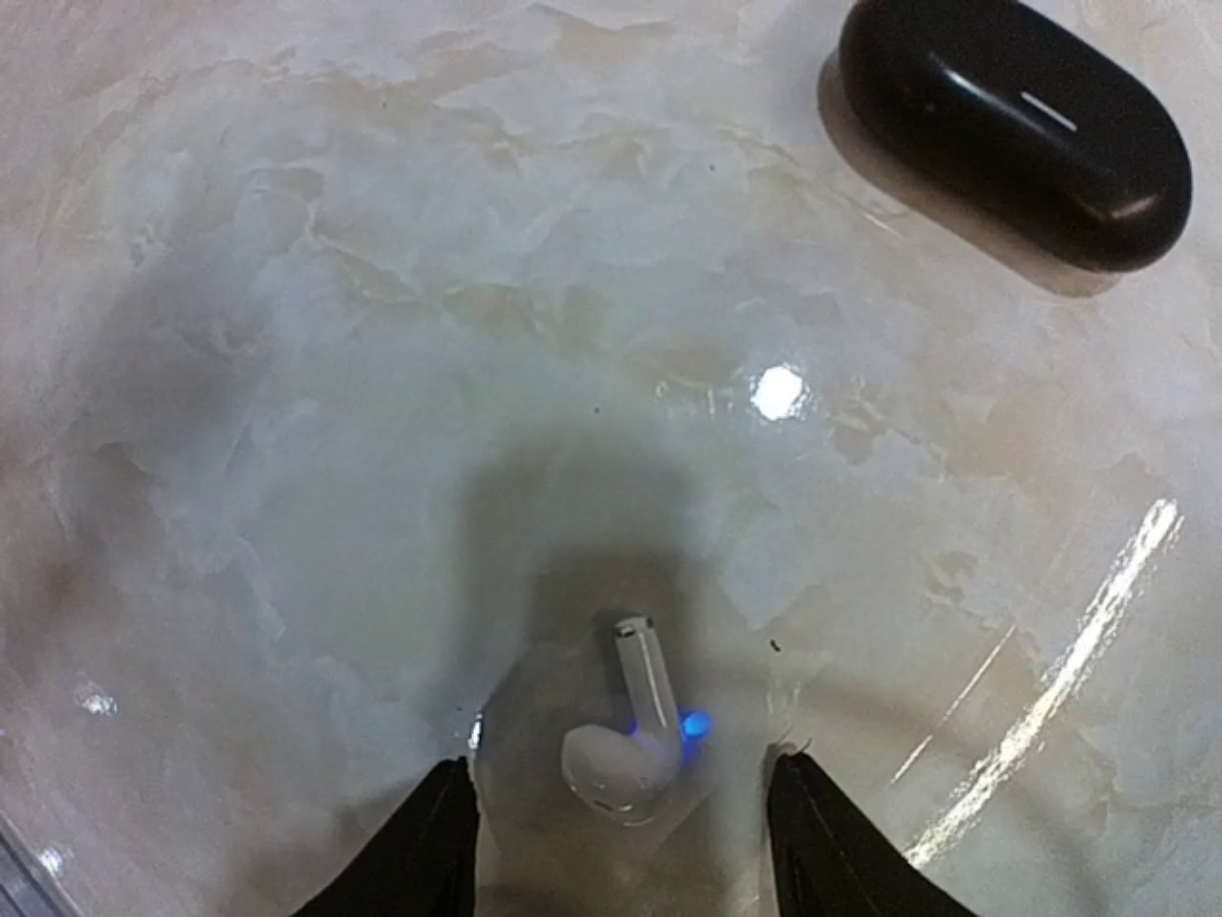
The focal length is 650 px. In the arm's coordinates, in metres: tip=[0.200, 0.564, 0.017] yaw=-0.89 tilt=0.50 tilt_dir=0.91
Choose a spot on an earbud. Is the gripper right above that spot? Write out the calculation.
Earbud: at (617, 772)
Going straight down, the gripper lands at: (625, 778)
Gap right in the picture ≈ -0.002 m
Gap up in the picture ≈ 0.001 m
Picture right, in the arm's axes = (cos(yaw), sin(yaw)) = (cos(-0.89), sin(-0.89)) = (0.629, -0.777)
Picture up, in the arm's axes = (-sin(yaw), cos(yaw)) = (0.777, 0.629)
Move = gap right × picture right + gap up × picture up = -0.002 × (0.629, -0.777) + 0.001 × (0.777, 0.629) = (0.000, 0.002) m
Goal = tip + move = (0.200, 0.564) + (0.000, 0.002) = (0.200, 0.566) m
Distance to move = √(0.000² + 0.002²) = 0.002 m
Lined up (within 0.02 m)? 0.002 < 0.02, so yes
